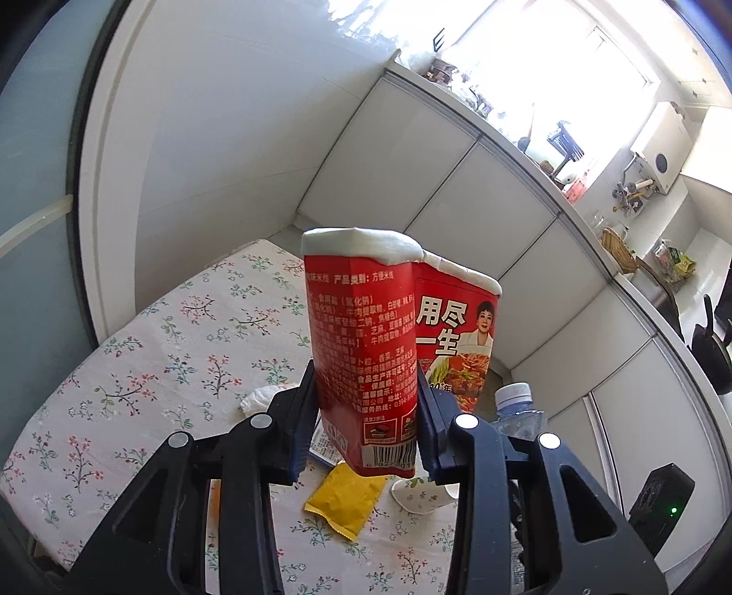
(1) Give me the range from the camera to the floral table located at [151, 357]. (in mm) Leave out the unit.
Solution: 257
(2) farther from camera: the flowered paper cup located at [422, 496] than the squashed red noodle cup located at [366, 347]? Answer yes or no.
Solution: yes
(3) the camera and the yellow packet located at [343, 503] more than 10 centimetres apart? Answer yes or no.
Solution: yes
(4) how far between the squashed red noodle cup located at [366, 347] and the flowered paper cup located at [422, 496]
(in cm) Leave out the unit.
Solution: 31.9
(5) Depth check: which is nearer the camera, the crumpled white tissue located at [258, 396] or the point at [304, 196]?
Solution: crumpled white tissue located at [258, 396]
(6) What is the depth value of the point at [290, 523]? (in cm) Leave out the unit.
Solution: 22.5
